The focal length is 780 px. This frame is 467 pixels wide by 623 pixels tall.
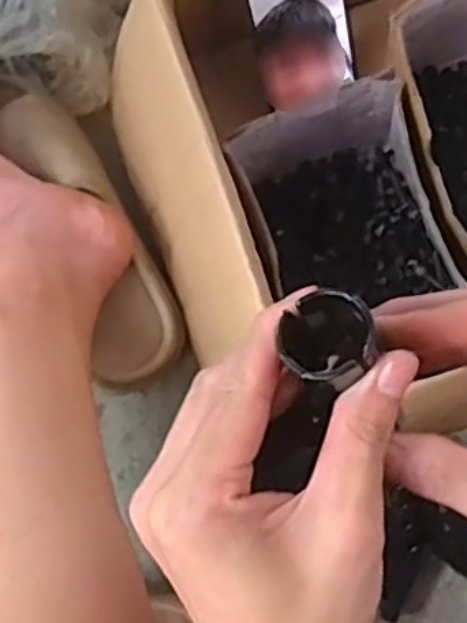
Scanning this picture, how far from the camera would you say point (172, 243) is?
54.6cm

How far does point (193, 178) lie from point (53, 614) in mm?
259

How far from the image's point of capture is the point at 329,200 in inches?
23.06

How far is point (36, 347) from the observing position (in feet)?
1.553

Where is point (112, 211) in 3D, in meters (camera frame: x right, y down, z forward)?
(-0.080, -0.067, 0.528)

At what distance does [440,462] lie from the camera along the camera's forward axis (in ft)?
0.888

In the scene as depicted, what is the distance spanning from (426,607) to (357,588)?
1.076ft

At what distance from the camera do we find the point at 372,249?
1.832 ft

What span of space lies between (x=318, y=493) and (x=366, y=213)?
1.098ft

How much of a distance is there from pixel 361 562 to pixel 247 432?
56 millimetres

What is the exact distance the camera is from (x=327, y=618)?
0.250m

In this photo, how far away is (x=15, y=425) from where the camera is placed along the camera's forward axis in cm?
44.2

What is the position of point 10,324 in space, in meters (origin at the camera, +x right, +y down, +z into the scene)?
(-0.131, 0.007, 0.474)

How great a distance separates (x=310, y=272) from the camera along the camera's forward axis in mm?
567

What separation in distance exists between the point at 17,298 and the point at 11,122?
0.154 metres

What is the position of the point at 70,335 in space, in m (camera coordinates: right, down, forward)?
(-0.099, 0.014, 0.491)

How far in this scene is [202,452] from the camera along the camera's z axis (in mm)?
256
